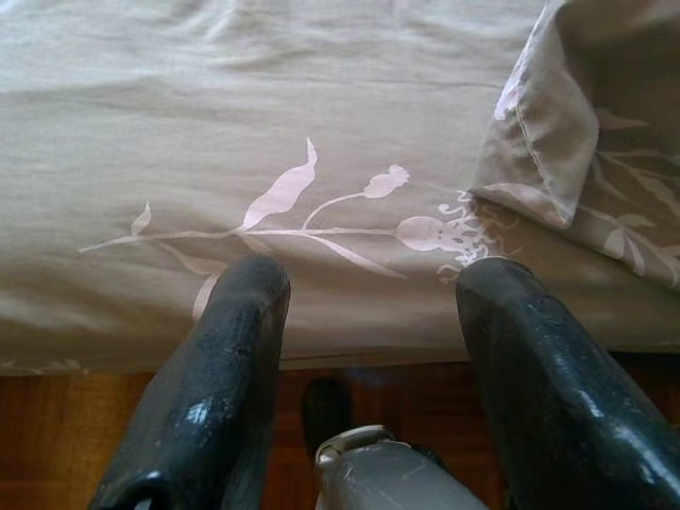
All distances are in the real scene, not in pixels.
The estimated distance from the point at (300, 119) to the point at (191, 151) is 3 inches.
The point at (335, 334) appears at a camera distance of 11 inches.
The nearer to the camera, of the point at (511, 342) and the point at (191, 151), is the point at (511, 342).
